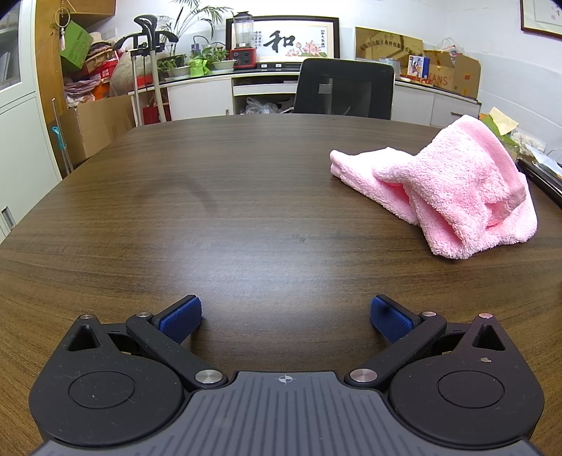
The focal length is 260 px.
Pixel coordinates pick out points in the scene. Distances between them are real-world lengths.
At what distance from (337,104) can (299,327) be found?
1.178 m

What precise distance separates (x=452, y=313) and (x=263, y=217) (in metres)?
0.174

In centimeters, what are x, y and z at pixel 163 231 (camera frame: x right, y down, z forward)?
(-11.2, -0.6, 21.9)

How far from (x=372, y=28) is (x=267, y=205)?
2.177 meters

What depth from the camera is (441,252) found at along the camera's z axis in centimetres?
18.1

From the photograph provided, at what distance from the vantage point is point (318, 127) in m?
0.474

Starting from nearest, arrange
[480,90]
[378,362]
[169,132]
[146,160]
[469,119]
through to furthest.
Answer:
[378,362]
[469,119]
[146,160]
[169,132]
[480,90]

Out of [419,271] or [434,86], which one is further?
[434,86]

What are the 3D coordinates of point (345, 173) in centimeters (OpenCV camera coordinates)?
(6.3, -7.1, 27.5)

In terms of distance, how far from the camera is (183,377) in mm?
61

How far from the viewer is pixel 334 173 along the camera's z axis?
0.295 metres

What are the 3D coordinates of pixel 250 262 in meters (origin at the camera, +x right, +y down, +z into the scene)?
(-0.027, 0.018, 0.191)

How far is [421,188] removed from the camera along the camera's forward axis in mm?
176

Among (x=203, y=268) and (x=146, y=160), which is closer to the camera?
(x=203, y=268)

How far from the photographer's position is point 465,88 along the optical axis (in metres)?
1.320

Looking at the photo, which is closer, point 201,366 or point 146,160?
point 201,366

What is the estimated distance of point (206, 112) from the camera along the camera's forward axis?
1439mm

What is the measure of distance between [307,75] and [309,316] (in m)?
1.222

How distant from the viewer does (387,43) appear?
5.129 ft

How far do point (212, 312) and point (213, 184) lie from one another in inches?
6.86

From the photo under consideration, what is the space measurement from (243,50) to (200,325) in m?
1.901

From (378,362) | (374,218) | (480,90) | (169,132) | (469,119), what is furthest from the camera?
(480,90)

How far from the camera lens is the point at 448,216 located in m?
0.164
